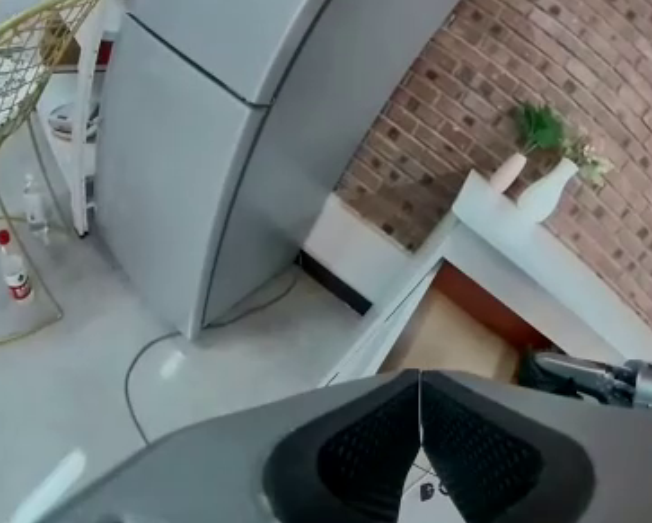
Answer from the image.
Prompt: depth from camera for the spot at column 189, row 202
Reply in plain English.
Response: Somewhere near 496 millimeters.

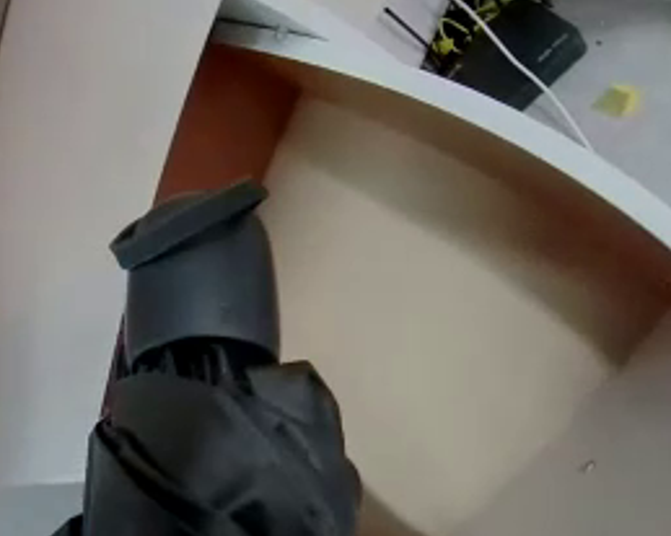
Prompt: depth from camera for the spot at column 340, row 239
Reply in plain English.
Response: Somewhere near 294 millimeters.

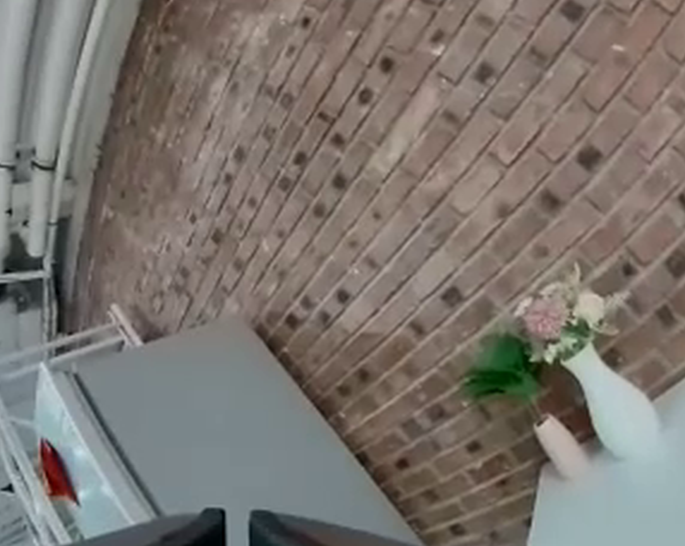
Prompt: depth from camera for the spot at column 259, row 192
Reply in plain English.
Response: Somewhere near 945 millimeters.

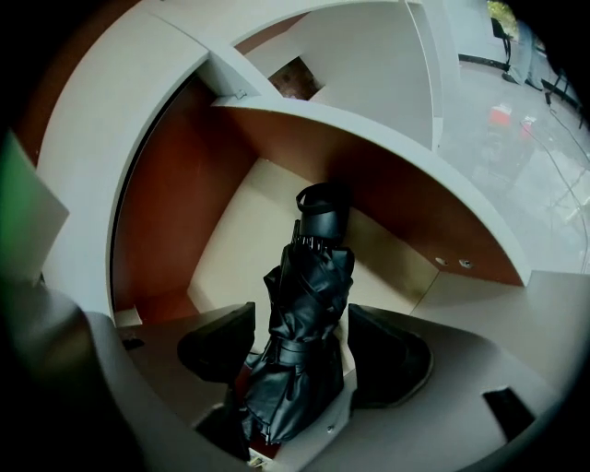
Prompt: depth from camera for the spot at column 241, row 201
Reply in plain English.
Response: Somewhere near 168 millimeters.

